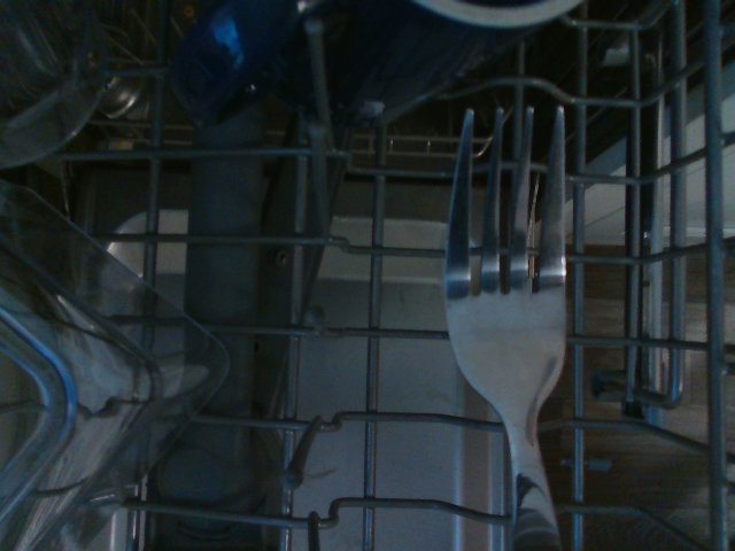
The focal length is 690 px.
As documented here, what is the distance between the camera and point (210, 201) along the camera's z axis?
0.236 m

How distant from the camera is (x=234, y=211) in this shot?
9.25 inches

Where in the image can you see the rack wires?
(379, 333)

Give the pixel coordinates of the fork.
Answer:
(505, 333)

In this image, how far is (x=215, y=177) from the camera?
23.6cm

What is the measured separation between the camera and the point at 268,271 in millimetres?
246

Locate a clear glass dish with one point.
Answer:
[80, 380]
